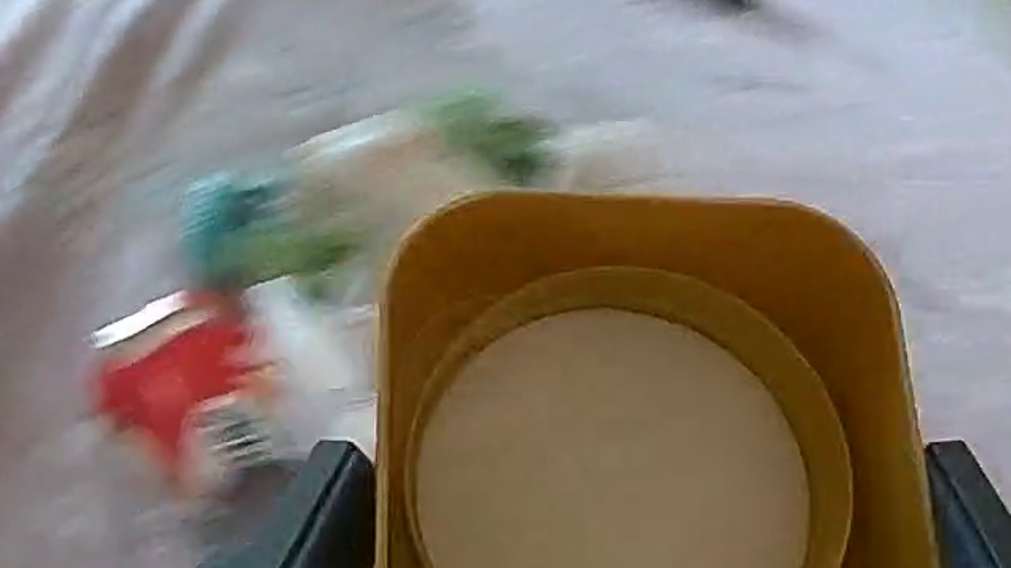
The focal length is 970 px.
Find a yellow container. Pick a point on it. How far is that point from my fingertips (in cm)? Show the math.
Where the fingertips would meet: pixel (645, 457), depth ≈ 13.1 cm
Yellow container: pixel (785, 261), depth ≈ 12.9 cm
Ahead = object depth − fingertip depth = 12.9 − 13.1 = -0.2 cm
Right of the fingertips ≈ 1.9 cm
Down from the fingertips ≈ -2.7 cm
Straight-line distance = √(ahead² + right² + down²) = √((-0.2)² + 1.9² + (-2.7)²) = 3.3 cm
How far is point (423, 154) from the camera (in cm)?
35.8
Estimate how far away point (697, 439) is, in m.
0.125
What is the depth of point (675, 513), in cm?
11.9
